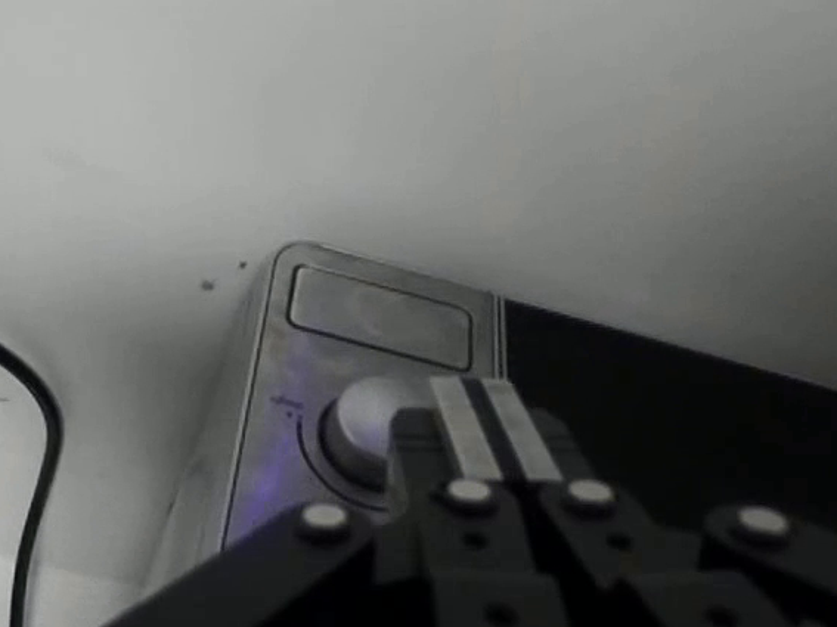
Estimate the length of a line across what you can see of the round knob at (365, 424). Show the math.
True size ≈ 3.2 cm
Edges: (340, 475), (390, 378)
Apparent size = √((390 - 340)² + (475 - 378)²) = 109 px
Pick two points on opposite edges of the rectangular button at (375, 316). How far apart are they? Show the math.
True size ≈ 5.7 cm
Edges: (291, 293), (466, 341)
Apparent size = √((466 - 291)² + (341 - 293)²) = 181 px
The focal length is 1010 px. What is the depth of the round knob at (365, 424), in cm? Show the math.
Depth = focal length · true size / apparent size = 1010 · 3.2 / 109 = 29.7 cm
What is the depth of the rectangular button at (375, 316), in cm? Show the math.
Depth = focal length · true size / apparent size = 1010 · 5.7 / 181 = 31.8 cm
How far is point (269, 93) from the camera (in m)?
0.305
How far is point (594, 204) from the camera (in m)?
0.322
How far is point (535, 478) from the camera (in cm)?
13.5
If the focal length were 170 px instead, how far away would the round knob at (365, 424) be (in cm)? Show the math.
Depth = focal length · true size / apparent size = 170 · 3.2 / 109 = 5.0 cm
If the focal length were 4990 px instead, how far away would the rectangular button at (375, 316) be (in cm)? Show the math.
Depth = focal length · true size / apparent size = 4990 · 5.7 / 181 = 157.1 cm
